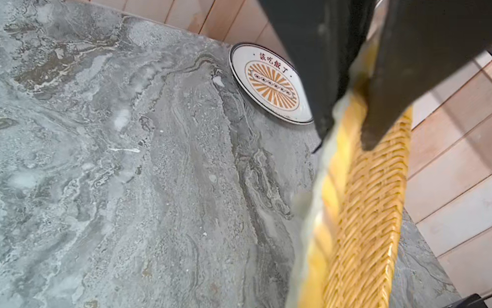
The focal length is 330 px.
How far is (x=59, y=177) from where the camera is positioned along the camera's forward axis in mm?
301

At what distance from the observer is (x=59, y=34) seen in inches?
16.02

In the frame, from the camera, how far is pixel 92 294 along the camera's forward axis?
259mm

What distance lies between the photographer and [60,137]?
324 mm

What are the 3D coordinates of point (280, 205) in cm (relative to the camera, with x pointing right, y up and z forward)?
(4.4, -6.1, 41.7)

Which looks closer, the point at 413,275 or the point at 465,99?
the point at 413,275

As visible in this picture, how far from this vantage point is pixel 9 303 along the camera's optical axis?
9.19 inches

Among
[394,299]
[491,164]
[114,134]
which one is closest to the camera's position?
[114,134]

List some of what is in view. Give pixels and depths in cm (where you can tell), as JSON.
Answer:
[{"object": "orange sunburst", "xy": [272, 86], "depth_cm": 57.4}, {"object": "yellow plate", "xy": [362, 243]}]

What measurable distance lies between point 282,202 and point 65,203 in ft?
0.77

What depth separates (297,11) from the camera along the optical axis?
0.172 ft

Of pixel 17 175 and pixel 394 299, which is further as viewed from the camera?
pixel 394 299

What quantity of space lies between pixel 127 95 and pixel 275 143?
204mm

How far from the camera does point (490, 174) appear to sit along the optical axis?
0.50 metres

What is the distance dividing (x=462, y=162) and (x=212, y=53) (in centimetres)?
45.5

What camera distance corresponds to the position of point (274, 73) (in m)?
0.61

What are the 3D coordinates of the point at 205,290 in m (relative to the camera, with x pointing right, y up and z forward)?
(-0.036, -0.115, 0.302)

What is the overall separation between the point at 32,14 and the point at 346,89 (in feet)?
1.44
